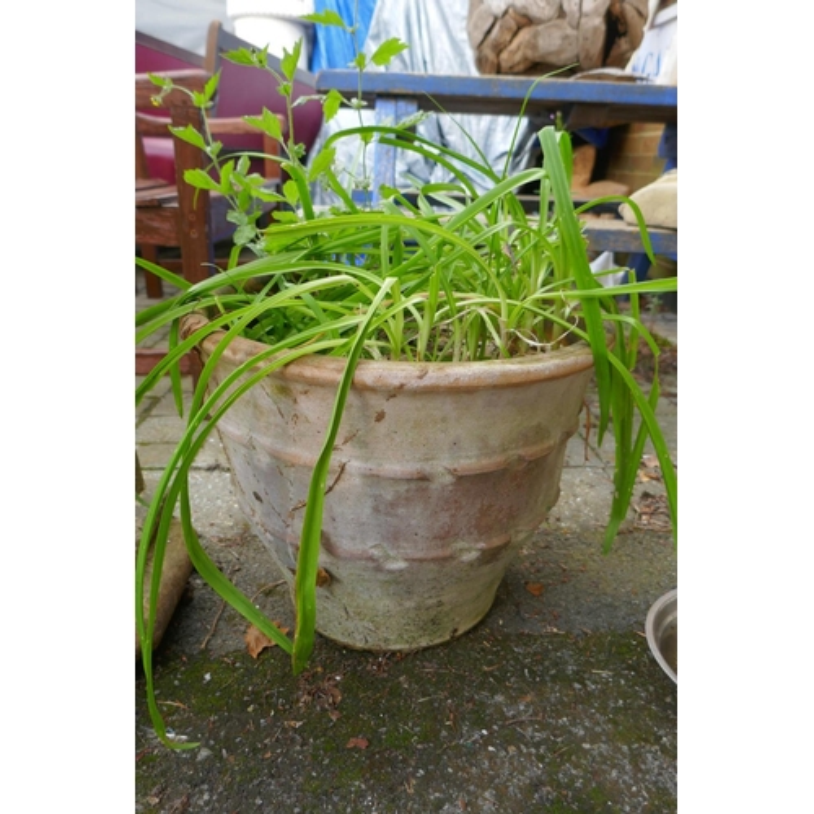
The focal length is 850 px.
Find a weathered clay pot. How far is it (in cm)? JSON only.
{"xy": [404, 481], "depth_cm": 87.7}
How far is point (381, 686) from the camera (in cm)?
103.9
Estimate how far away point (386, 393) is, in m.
0.824
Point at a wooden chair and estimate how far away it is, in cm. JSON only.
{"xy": [178, 199], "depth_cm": 174.9}
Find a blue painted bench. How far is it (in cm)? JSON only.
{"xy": [508, 101], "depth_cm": 192.7}
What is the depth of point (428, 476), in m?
0.875
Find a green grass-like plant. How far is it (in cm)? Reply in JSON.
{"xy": [385, 305], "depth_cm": 91.7}
